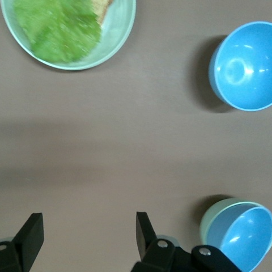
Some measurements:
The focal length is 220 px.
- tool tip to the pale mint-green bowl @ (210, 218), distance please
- around 0.312 m
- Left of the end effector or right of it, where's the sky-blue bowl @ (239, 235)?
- right
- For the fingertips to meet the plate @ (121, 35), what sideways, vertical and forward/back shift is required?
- right 0.038 m, up 0.208 m and forward 0.200 m
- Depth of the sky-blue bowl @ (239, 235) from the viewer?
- around 0.416 m
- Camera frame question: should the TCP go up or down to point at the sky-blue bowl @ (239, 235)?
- down
